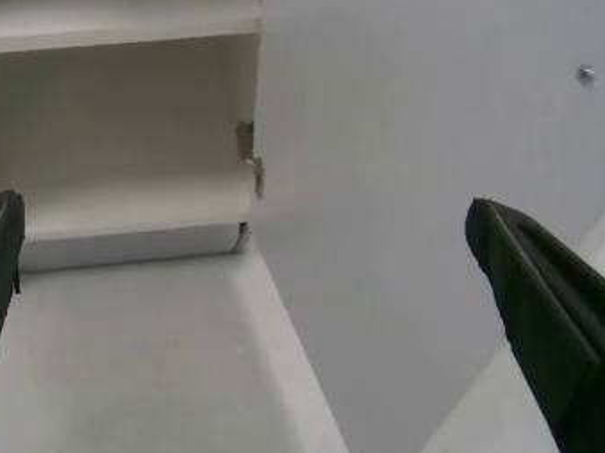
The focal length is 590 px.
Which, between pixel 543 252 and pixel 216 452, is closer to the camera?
pixel 543 252

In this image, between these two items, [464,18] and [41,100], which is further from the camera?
[41,100]

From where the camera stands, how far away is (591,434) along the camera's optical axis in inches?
3.63

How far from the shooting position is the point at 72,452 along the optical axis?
654mm

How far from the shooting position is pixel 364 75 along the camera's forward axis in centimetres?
40.2

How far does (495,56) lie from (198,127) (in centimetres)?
59.8

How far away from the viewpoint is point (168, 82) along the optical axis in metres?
0.88

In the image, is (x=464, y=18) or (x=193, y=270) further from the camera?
(x=193, y=270)

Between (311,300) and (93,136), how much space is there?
418 mm

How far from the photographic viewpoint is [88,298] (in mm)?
775

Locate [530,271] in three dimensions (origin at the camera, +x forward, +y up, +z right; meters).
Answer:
(0.106, -0.008, 0.038)

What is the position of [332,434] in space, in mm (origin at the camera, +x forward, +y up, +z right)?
(703, -246, 33)

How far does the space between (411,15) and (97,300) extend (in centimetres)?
59.6

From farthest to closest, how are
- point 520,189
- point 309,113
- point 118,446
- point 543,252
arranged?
point 118,446 > point 309,113 > point 520,189 > point 543,252

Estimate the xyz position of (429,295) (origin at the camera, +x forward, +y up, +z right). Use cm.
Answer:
(39.2, -4.4, 7.8)

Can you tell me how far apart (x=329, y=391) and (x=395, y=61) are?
366 millimetres

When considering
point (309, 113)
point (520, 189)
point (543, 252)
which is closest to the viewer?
point (543, 252)

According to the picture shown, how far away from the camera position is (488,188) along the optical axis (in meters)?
0.32

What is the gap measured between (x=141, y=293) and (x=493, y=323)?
1.838 feet

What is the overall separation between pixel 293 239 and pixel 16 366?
0.41 meters

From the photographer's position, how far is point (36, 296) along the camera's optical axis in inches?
30.20

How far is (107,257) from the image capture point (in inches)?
31.70

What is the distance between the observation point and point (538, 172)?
0.28 m
